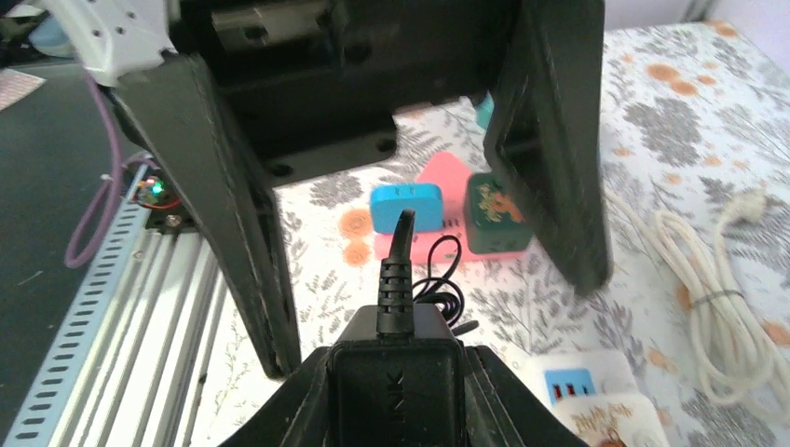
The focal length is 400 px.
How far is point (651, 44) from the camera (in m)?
0.605
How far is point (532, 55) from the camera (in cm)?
10.6
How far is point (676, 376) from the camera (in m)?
0.323
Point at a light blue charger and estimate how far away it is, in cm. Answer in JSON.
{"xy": [413, 196], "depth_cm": 33.8}
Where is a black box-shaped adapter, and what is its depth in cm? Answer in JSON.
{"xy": [396, 377], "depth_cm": 7.3}
